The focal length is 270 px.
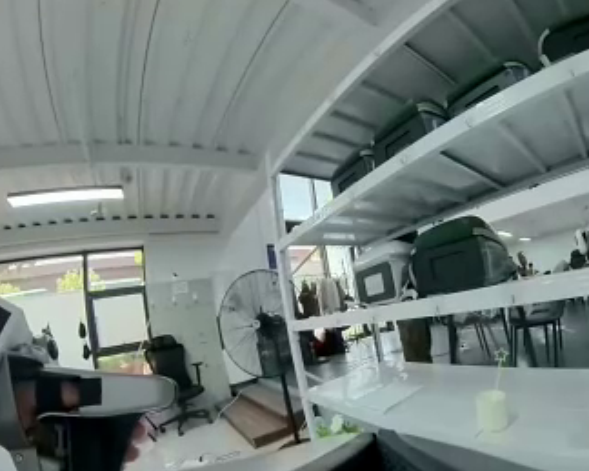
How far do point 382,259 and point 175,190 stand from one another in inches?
137.08

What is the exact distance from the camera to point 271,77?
2.246 m

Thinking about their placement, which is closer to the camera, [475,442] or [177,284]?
[475,442]

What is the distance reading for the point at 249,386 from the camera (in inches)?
139.84

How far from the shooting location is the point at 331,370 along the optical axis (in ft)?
11.181

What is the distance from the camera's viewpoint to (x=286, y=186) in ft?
18.831

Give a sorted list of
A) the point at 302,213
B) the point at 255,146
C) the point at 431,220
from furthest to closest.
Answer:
the point at 302,213 → the point at 255,146 → the point at 431,220

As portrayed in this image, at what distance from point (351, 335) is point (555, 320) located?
155.10 inches

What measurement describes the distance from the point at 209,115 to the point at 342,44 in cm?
131.6

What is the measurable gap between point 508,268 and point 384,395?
27.54 inches

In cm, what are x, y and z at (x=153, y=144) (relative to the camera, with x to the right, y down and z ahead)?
(-144.0, -93.6, 285.0)

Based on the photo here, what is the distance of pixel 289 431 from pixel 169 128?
2.964 m

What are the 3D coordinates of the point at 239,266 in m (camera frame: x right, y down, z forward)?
(-0.933, 0.497, 4.741)

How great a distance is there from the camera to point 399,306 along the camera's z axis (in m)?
0.727

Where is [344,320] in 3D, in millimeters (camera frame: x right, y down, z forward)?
(176, 313, 971)

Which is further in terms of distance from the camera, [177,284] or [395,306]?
[177,284]

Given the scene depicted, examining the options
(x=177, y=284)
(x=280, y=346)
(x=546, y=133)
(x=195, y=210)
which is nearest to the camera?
(x=546, y=133)

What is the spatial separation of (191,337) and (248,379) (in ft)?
3.263

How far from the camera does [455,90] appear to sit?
734mm

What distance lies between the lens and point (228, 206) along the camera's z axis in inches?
178.37

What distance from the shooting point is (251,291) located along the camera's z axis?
6.867ft

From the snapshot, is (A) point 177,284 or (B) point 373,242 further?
(A) point 177,284

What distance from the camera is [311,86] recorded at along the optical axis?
2.286m
